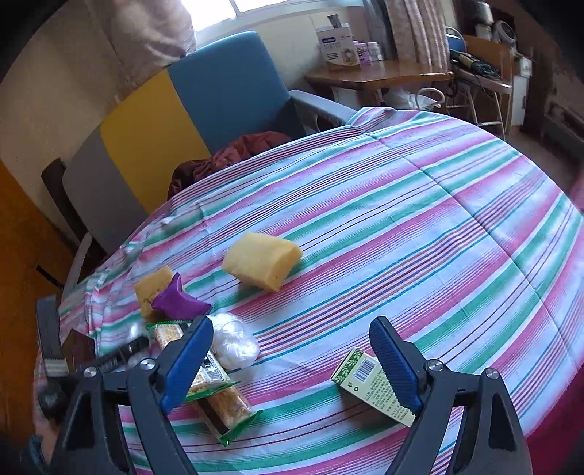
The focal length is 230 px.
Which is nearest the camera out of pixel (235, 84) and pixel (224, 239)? Pixel (224, 239).
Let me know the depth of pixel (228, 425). 5.8 inches.
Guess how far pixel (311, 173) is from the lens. 13.4 inches.
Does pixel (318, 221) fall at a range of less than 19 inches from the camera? Yes.
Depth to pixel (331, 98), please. 37.7 inches.
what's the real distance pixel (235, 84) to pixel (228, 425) 36.2 inches.
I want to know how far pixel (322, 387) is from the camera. 6.5 inches.
